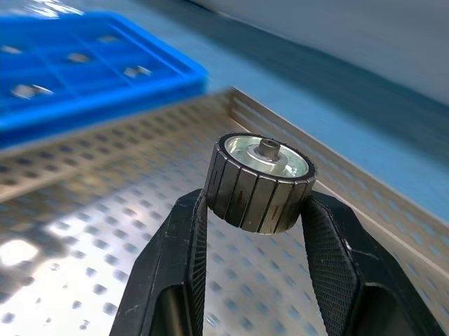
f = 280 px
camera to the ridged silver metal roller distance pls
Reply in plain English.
Approximately 8.1 cm.
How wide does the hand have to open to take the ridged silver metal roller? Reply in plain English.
My estimate is 3.2 cm.
